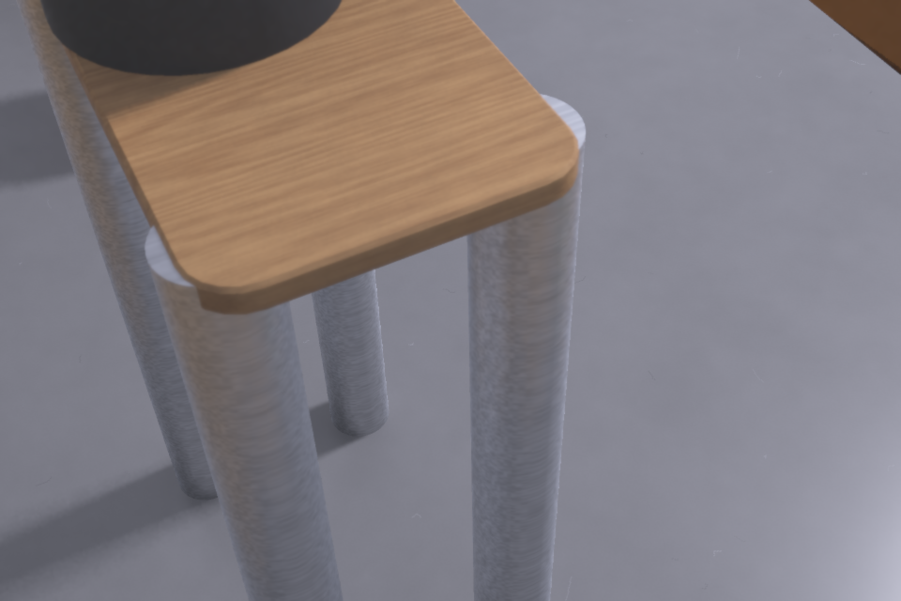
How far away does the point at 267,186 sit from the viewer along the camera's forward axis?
250 mm

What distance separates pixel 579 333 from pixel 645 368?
0.119ft

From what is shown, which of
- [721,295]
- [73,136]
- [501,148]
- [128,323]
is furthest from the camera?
[721,295]

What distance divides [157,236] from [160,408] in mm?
242

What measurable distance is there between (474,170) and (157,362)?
0.231 m

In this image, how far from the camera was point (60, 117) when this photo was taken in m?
0.366

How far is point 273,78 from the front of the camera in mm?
275

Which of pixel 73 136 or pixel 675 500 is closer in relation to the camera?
pixel 73 136

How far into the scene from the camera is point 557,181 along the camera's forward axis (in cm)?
25.1

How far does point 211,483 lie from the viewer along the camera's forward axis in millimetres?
507

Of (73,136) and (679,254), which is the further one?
(679,254)

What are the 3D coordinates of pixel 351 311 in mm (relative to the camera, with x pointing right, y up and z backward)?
(-39, -4, -475)

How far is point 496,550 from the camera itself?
14.52 inches

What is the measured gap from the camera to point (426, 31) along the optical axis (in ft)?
0.940

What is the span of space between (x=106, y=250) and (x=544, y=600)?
0.189 m

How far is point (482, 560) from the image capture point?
37.9 centimetres

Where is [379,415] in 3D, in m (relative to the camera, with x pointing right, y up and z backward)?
(-0.031, -0.051, -0.532)

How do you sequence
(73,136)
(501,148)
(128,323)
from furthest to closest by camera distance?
(128,323)
(73,136)
(501,148)

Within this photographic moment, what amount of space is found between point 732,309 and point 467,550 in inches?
7.27

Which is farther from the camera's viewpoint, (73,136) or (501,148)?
(73,136)

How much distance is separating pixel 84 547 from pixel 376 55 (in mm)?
304

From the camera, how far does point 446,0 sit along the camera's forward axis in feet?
0.968

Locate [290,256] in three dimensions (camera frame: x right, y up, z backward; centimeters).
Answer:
(-3.1, 0.9, -23.6)
